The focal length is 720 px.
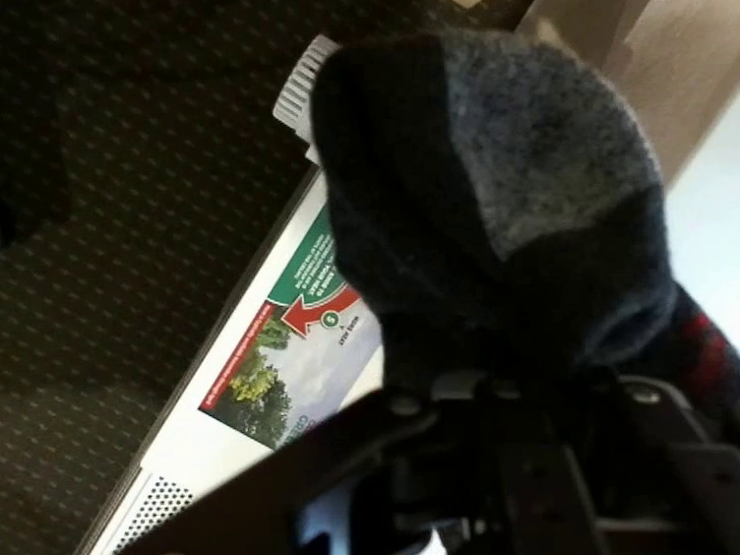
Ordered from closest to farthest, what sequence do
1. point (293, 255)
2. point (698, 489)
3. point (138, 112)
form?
point (698, 489), point (293, 255), point (138, 112)

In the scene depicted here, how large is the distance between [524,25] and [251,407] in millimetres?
650

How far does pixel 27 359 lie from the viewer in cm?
110.6

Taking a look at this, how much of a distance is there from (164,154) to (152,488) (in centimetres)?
67.1

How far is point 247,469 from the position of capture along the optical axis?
104 mm

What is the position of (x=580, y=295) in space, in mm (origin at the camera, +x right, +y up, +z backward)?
(39, -3, -131)

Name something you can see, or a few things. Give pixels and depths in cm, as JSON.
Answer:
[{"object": "printed card", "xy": [275, 385], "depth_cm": 45.6}, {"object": "red arrow", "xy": [299, 319], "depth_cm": 44.8}]

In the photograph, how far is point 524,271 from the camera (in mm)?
134

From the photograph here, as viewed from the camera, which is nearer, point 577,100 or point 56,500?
point 577,100

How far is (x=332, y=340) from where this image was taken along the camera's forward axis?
0.450 meters

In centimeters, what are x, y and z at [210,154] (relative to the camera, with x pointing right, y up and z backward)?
(-22.6, 17.4, -104.4)

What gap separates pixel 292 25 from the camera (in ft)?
3.308

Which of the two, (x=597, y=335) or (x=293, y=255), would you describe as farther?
(x=293, y=255)

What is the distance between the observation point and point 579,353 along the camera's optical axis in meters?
0.133

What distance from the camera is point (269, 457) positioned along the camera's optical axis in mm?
107

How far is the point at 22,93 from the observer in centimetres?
101.4

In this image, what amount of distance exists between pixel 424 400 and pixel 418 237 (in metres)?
0.033

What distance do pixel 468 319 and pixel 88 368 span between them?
42.51 inches
